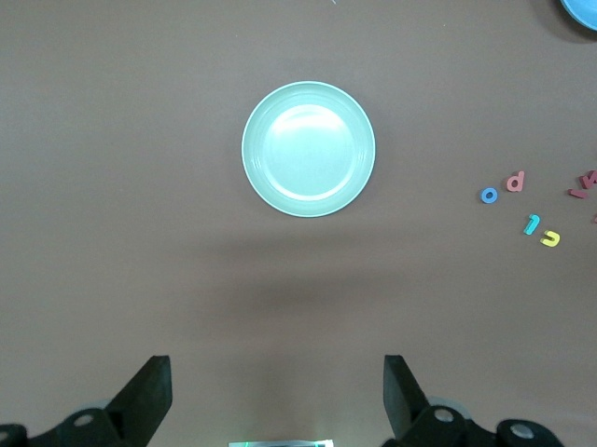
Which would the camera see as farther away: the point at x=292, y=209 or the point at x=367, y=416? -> The point at x=367, y=416.
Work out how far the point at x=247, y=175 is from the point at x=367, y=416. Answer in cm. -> 48.2 cm.
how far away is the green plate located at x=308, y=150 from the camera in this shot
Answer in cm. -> 55.4 cm.
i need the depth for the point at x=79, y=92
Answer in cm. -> 54.4 cm.
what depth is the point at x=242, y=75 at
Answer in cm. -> 53.8 cm.
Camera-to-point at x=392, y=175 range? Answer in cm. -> 56.7 cm.
